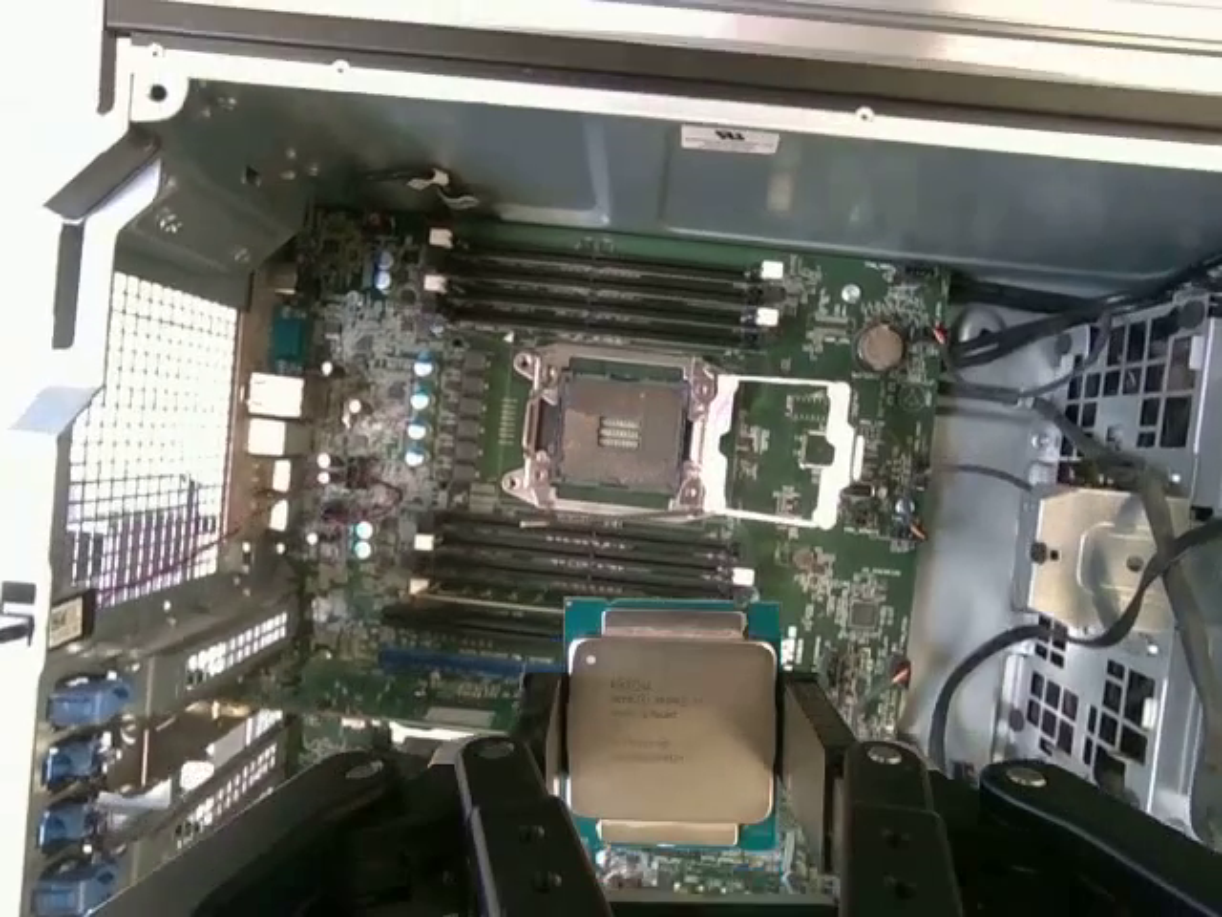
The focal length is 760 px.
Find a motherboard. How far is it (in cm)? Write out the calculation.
Position in the image: (558, 415)
Endpoints: (309, 460), (921, 513)
Span in pixels = sqrt((921 - 309)**2 + (513 - 460)**2) = 614 px
True span ~ 28.4 cm
Distance = focal length * true span / span in pixels = 760 * 28.4 / 614 = 35.2 cm
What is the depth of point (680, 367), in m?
0.34
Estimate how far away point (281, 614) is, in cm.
34.0
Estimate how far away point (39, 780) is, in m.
0.22
